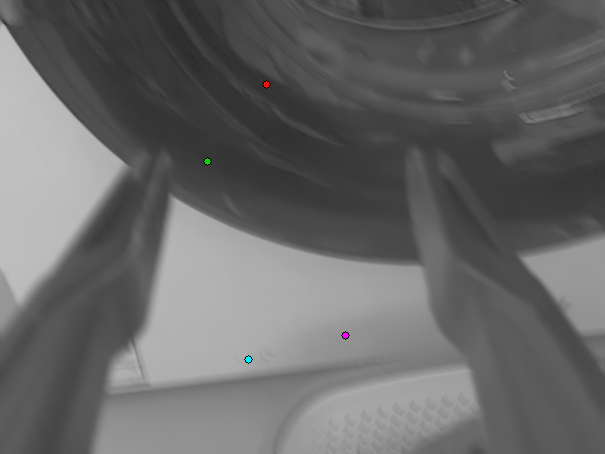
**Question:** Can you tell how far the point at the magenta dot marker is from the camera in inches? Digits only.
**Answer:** 21.5

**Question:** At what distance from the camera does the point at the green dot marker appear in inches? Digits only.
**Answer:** 13.0

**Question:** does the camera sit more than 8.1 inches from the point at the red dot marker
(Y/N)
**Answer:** Y.

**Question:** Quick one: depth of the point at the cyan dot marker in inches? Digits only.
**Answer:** 22.0

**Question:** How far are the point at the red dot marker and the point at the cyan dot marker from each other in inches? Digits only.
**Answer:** 12.2

